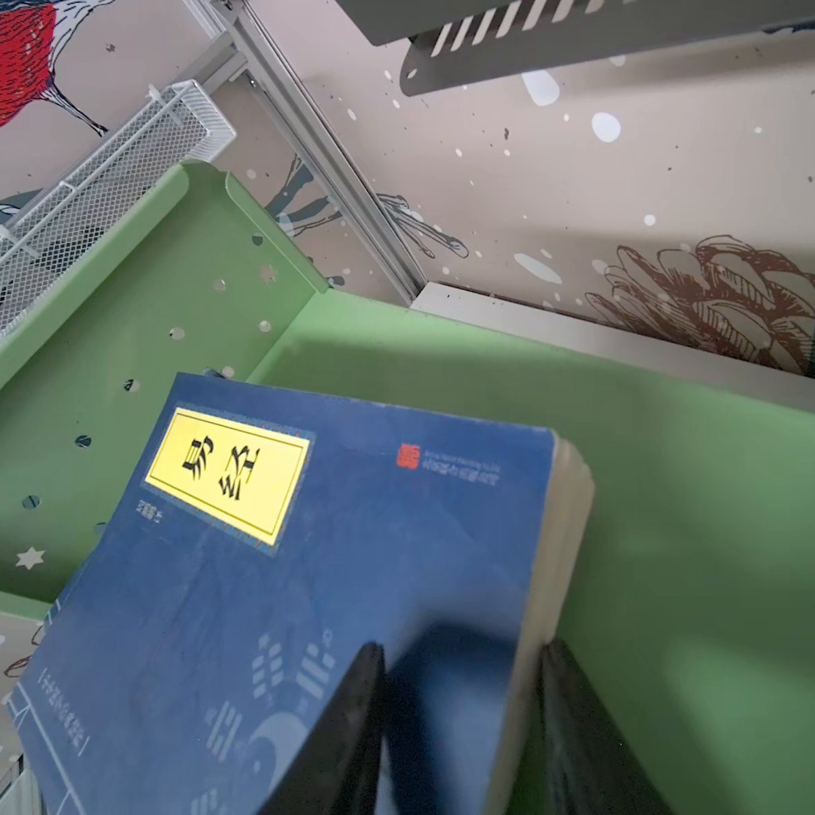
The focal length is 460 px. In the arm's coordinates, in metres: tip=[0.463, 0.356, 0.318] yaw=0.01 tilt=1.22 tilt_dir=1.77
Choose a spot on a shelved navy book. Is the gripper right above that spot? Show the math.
Shelved navy book: pixel (316, 524)
Going straight down, the gripper lands at: (456, 661)
Error right in the image ≈ -0.038 m
Error up in the image ≈ 0.033 m
Image right, in the arm's axes = (cos(yaw), sin(yaw)) = (cos(0.01), sin(0.01)) = (1.000, 0.010)
Image up, in the arm's axes = (-sin(yaw), cos(yaw)) = (-0.010, 1.000)
Move = error right * image right + error up * image up = -0.038 * (1.000, 0.010) + 0.033 * (-0.010, 1.000) = (-0.038, 0.033) m
Target = tip + move = (0.463, 0.356) + (-0.038, 0.033) = (0.425, 0.389) m
Distance to move = sqrt((-0.038)^2 + 0.033^2) = 0.050 m
Lined up (within 0.02 m)? 0.050 >= 0.02, so no
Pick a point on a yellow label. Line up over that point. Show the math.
Yellow label: pixel (226, 465)
Going straight down, the gripper lands at: (456, 661)
Error right in the image ≈ -0.083 m
Error up in the image ≈ 0.064 m
Image right, in the arm's axes = (cos(yaw), sin(yaw)) = (cos(0.01), sin(0.01)) = (1.000, 0.010)
Image up, in the arm's axes = (-sin(yaw), cos(yaw)) = (-0.010, 1.000)
Move = error right * image right + error up * image up = -0.083 * (1.000, 0.010) + 0.064 * (-0.010, 1.000) = (-0.084, 0.063) m
Target = tip + move = (0.463, 0.356) + (-0.084, 0.063) = (0.379, 0.419) m
Distance to move = sqrt((-0.084)^2 + 0.063^2) = 0.105 m
Lined up before moving (within 0.02 m)? 0.105 >= 0.02, so no
